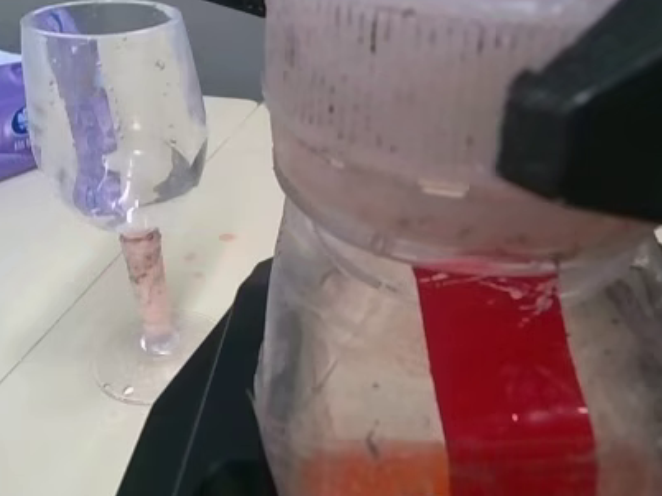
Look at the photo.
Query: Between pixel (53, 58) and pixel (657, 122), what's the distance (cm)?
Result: Around 23.8 centimeters.
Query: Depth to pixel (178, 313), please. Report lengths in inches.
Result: The depth is 14.8 inches.
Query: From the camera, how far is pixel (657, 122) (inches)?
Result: Around 1.7 inches.
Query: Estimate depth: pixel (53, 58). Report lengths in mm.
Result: 238 millimeters, roughly.
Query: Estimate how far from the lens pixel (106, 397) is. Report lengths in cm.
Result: It's roughly 32.7 centimeters from the lens.
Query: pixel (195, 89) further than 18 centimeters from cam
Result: yep
